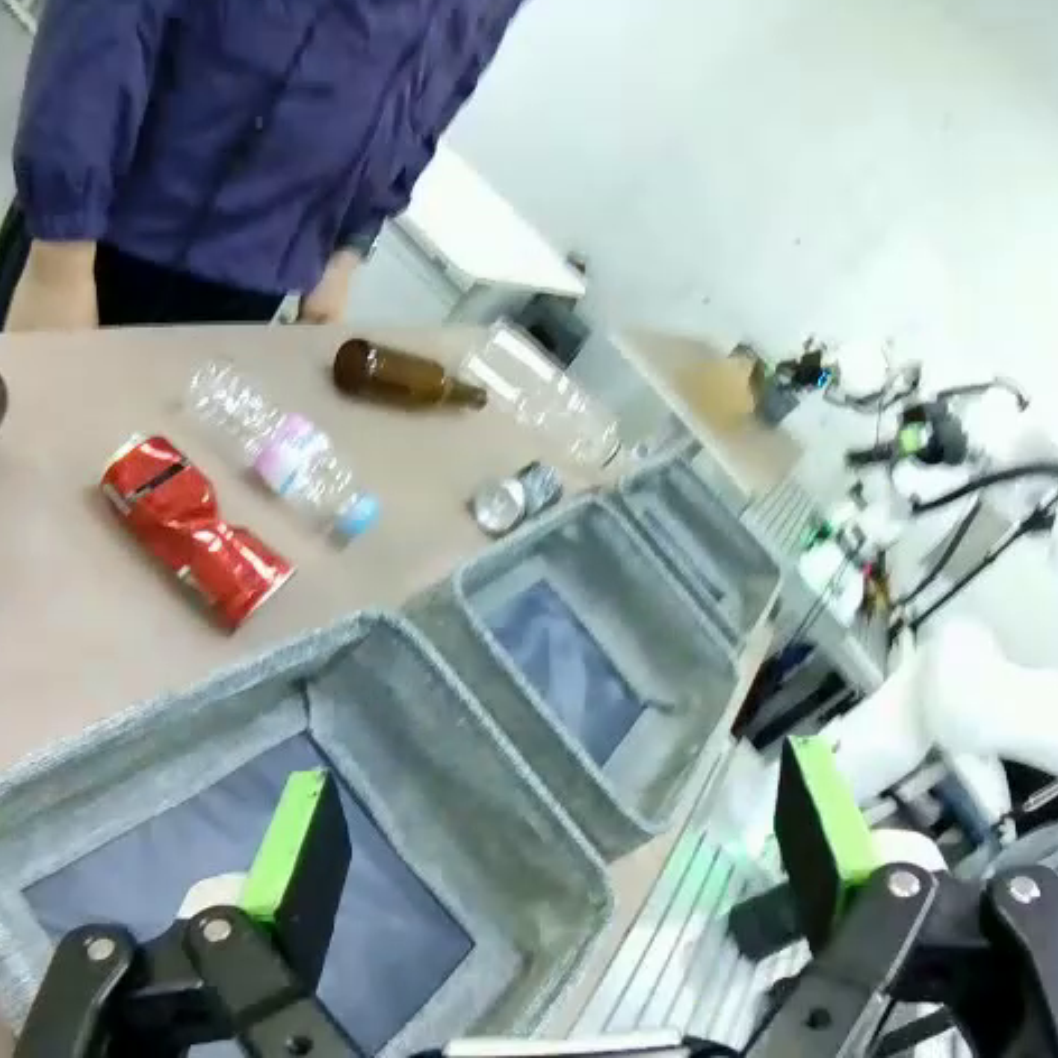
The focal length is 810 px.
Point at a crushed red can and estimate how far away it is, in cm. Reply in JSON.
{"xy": [164, 498], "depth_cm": 45.7}
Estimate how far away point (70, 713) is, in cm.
37.3
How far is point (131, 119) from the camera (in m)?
0.55
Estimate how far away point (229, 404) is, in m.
0.58
